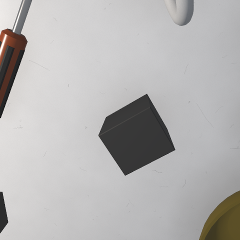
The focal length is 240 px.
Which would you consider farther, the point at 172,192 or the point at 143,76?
the point at 172,192

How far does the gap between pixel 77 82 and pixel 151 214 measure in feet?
0.505

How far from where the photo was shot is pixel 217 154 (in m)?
0.223

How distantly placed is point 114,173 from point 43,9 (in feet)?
0.524

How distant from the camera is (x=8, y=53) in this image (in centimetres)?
18.7

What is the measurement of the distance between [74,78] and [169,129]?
0.098m

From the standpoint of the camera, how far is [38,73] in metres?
0.211

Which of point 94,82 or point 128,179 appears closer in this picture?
point 94,82

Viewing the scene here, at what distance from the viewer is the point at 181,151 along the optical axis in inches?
8.85

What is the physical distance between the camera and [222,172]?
0.229 metres

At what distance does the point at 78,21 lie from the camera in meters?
0.196

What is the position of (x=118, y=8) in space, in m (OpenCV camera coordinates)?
(-0.001, -0.090, 0.192)

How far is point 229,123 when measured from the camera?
214mm

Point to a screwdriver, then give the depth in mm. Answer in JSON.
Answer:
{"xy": [3, 68], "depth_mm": 191}

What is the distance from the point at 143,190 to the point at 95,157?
0.060 meters

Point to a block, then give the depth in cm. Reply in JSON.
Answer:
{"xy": [136, 135], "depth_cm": 17.1}

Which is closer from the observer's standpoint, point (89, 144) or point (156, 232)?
point (89, 144)

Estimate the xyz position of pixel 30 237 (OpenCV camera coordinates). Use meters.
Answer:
(-0.099, 0.130, 0.266)

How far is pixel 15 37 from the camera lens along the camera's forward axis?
185 millimetres
